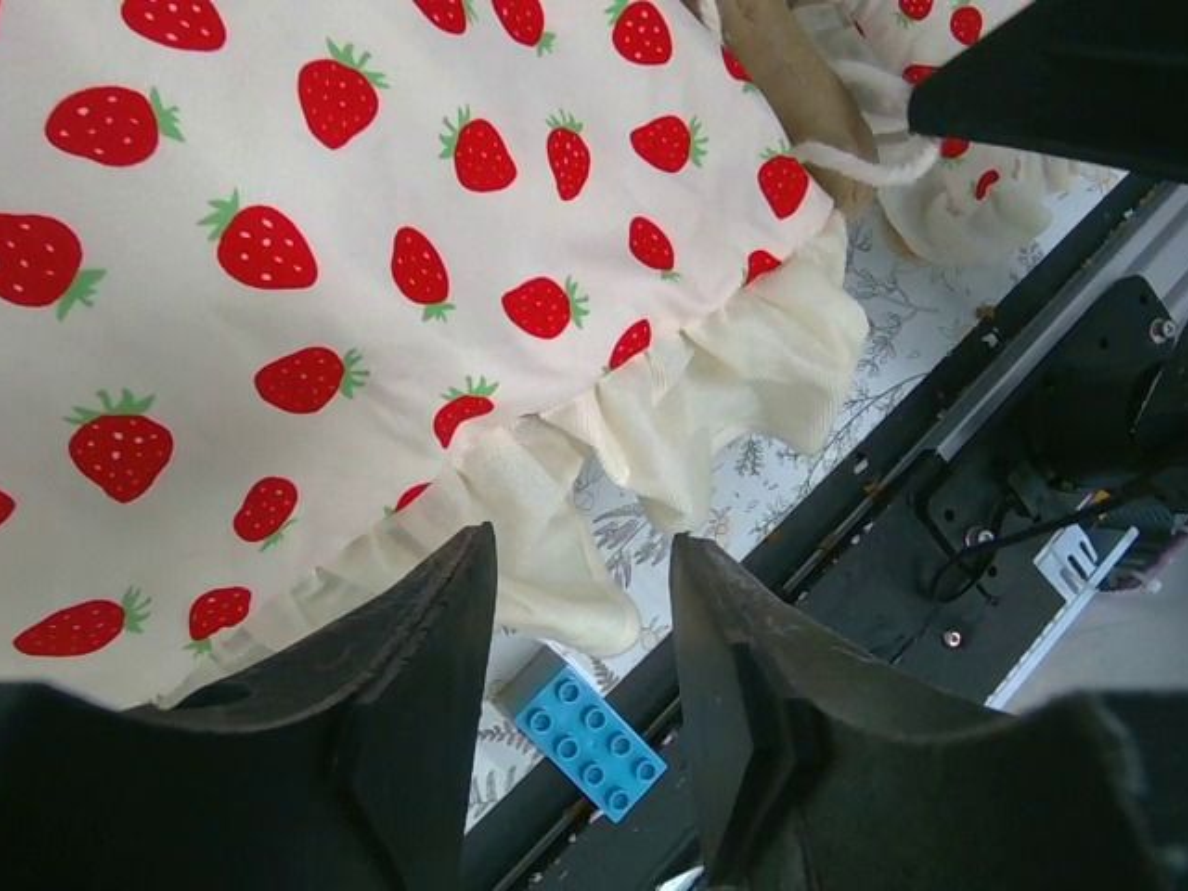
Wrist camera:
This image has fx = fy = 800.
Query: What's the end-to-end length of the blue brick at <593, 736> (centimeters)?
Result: 7.0 centimeters
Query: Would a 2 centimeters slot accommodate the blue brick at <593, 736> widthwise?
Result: No
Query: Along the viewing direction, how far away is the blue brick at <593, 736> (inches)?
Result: 12.8 inches
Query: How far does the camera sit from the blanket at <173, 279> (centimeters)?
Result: 14.0 centimeters
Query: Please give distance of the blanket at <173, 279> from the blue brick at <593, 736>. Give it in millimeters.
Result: 247 millimeters
